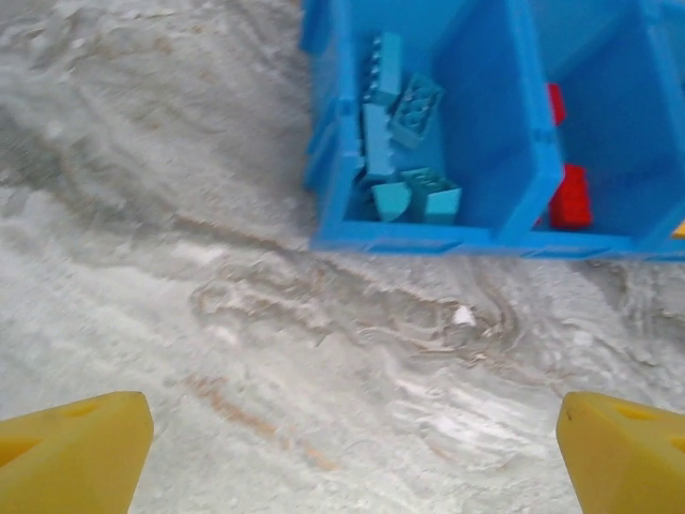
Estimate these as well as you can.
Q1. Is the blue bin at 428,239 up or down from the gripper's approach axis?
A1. down

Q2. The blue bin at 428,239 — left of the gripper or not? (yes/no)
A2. no

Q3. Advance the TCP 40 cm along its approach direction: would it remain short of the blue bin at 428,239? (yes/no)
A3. no

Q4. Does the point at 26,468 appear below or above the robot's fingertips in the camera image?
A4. below

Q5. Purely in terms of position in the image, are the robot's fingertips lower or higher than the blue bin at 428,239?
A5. lower

